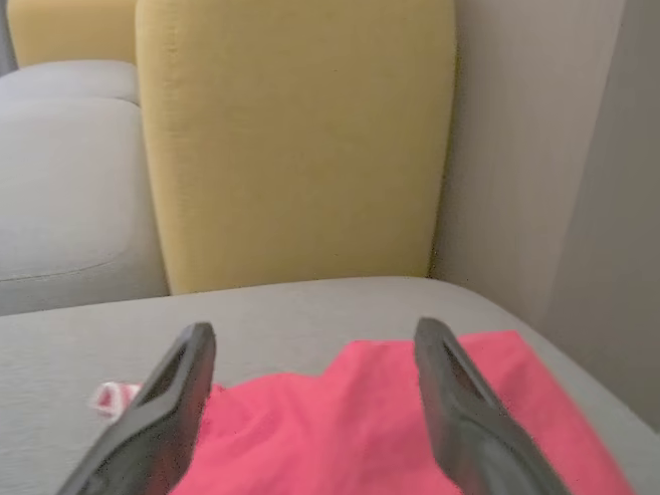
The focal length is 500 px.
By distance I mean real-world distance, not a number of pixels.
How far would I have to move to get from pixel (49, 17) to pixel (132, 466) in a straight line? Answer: ~290.3 cm
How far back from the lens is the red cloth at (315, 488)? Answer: ~17.1 cm
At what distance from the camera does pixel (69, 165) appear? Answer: ~78.5 cm
